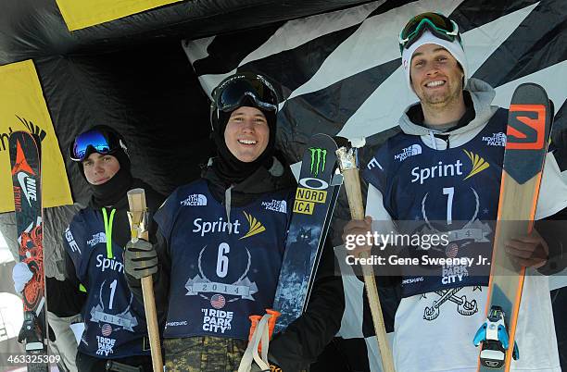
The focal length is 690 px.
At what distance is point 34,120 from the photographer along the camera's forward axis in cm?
387

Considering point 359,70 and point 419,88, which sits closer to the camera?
point 419,88

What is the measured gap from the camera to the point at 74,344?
3627 millimetres

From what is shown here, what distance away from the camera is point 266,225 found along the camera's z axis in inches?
98.0

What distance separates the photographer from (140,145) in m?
3.73

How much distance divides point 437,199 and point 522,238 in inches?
11.5

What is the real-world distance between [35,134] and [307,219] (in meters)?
1.74

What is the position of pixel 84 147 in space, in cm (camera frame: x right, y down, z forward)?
(-88, -17, 307)

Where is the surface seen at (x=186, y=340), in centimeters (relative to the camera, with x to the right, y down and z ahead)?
(-34, 54, 244)

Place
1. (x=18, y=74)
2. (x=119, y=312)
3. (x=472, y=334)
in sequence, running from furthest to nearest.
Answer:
(x=18, y=74), (x=119, y=312), (x=472, y=334)

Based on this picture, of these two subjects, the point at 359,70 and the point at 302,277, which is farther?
the point at 359,70

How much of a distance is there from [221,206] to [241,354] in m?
0.53

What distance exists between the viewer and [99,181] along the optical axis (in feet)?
10.1

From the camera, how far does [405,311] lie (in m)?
2.31

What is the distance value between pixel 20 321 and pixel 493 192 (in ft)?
9.18

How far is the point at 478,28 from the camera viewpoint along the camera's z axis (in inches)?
116

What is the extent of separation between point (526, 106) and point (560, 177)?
25 cm

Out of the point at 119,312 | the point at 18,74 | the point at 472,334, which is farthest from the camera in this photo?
the point at 18,74

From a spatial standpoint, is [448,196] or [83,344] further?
[83,344]

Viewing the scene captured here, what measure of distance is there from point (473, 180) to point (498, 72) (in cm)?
90

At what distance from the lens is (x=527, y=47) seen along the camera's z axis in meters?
2.85

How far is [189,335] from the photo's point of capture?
243cm

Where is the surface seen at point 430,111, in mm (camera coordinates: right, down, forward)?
(491, -249, 2311)
